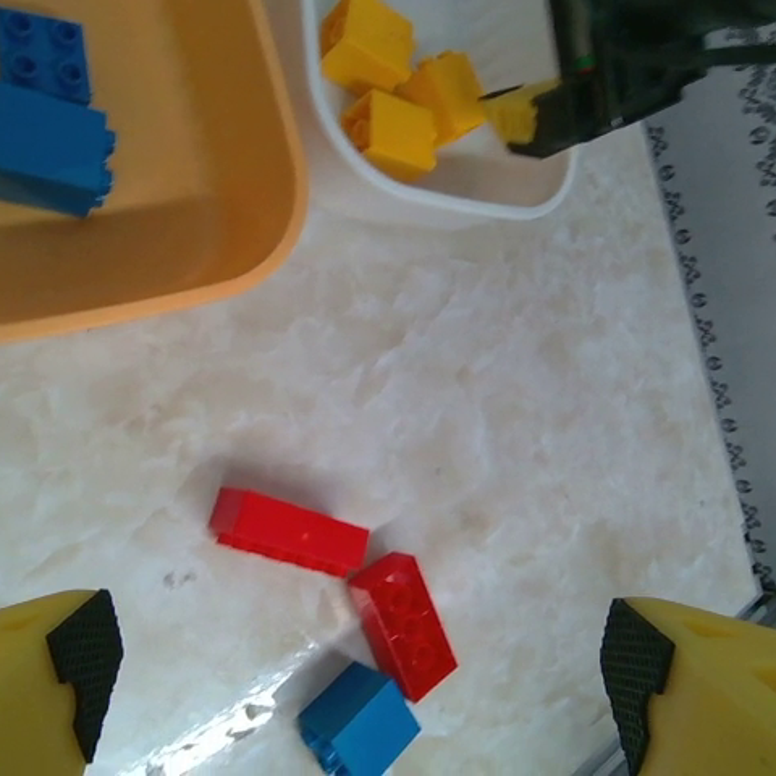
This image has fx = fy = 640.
**To narrow the gripper's gap from the yellow lego at 390,130, is a move to the left or to the right needed?**
right

**Hey, can you tell me whether the gripper is to the left of the blue cube at 49,149? Answer yes or no.**
no

**The blue lego at 41,55 is the destination. Which way should the yellow lego at 390,130 be pushed: left or right?**
left

